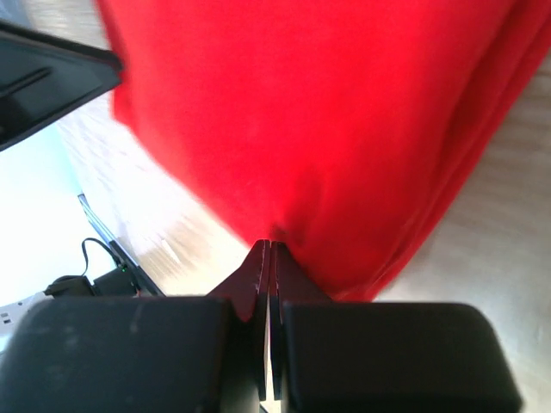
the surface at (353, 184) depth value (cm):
11.9
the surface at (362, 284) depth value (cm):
13.7
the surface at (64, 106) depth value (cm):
20.3
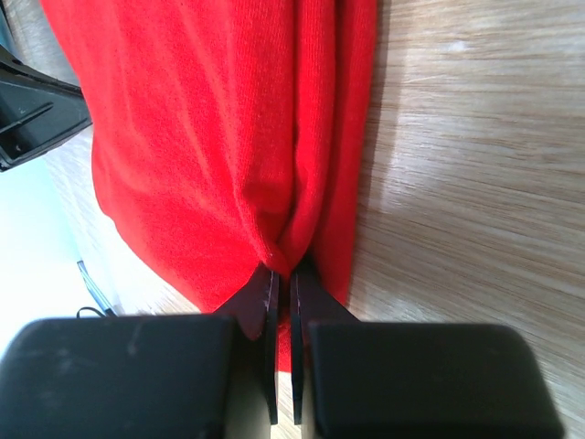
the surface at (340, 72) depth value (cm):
10.1
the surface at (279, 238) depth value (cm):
12.3
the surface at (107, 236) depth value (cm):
46.7
